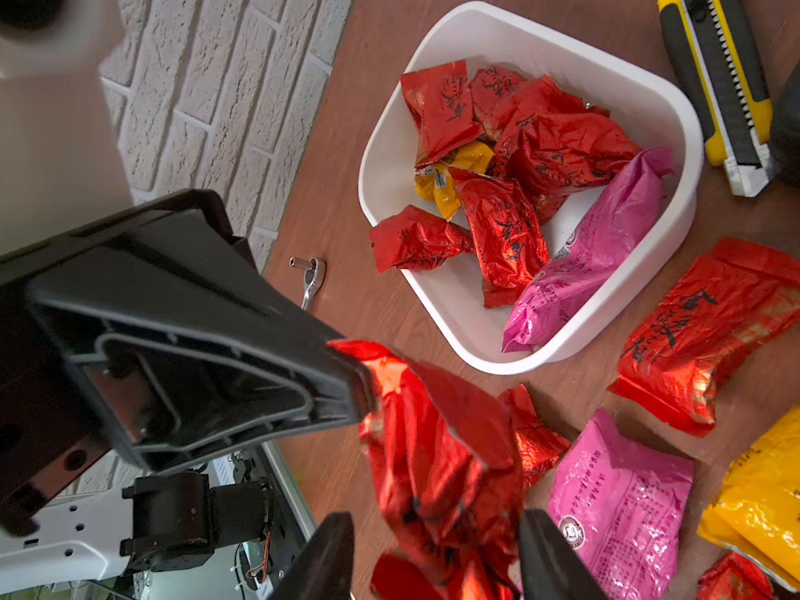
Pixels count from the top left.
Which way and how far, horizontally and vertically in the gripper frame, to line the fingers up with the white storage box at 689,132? Right 0.106 m; up 0.082 m.
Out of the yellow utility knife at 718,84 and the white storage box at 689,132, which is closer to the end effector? The white storage box.
